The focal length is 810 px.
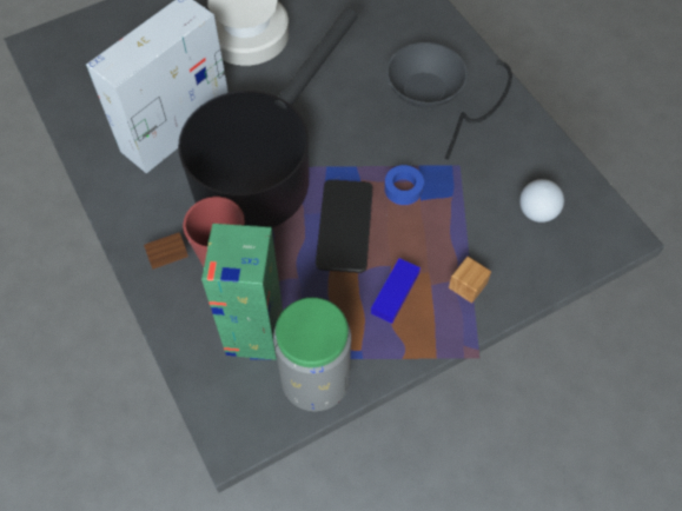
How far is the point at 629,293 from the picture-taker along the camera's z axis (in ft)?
6.685

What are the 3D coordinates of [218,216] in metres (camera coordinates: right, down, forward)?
(-0.155, -0.050, 1.018)

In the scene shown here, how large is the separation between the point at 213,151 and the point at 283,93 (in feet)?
0.464

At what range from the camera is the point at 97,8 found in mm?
1297

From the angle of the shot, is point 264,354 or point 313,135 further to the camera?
point 313,135

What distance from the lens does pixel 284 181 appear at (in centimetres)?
101.8

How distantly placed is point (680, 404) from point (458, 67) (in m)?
1.120

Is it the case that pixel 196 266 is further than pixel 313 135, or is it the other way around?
pixel 313 135

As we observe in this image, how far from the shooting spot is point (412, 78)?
1.219 m

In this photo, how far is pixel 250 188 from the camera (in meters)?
1.121

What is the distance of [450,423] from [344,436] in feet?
0.808

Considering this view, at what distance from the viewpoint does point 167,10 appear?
104.3 centimetres

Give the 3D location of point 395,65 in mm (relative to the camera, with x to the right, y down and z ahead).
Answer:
(80, -282, 1201)

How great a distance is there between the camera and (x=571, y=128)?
228.9 centimetres

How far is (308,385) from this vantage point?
2.912 feet

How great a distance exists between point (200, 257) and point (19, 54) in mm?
522

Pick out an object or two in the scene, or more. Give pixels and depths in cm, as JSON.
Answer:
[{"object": "phone", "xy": [344, 226], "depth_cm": 108.6}, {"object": "pot", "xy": [256, 144], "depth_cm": 115.8}, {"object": "cube", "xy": [469, 279], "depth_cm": 101.7}]
